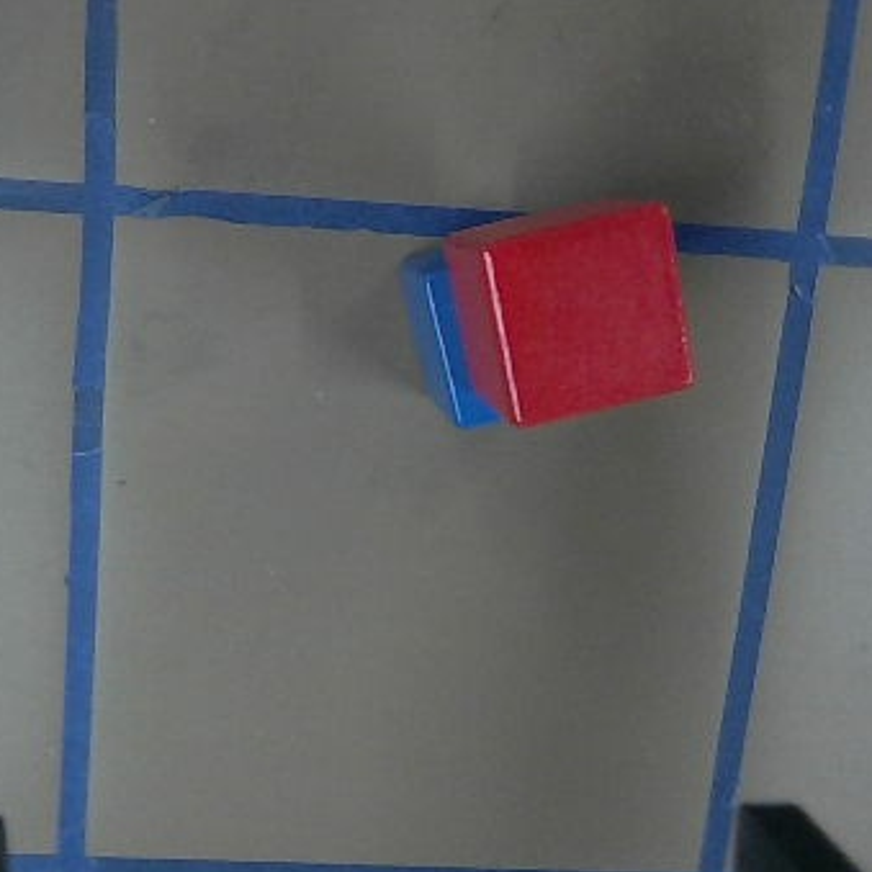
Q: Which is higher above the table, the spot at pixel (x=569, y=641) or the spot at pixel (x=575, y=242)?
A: the spot at pixel (x=575, y=242)
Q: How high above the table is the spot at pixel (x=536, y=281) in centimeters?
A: approximately 9.5 cm
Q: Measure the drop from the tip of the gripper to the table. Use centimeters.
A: approximately 24.5 cm
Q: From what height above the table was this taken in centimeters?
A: approximately 38.9 cm
